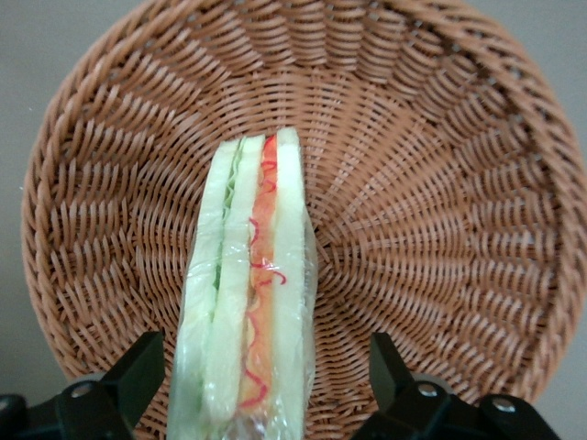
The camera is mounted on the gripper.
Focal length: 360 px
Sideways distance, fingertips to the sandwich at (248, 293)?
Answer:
left: 0.007 metres
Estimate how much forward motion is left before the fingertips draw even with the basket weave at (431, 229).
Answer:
0.056 metres
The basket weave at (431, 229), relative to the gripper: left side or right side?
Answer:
right
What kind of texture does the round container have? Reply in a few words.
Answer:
Woven, like wicker
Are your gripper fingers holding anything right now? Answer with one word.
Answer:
No
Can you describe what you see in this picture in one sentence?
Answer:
A plastic-wrapped sandwich with white bread and a reddish-orange filling lies in a round brown woven basket, with two black gripper fingers at the bottom edge.
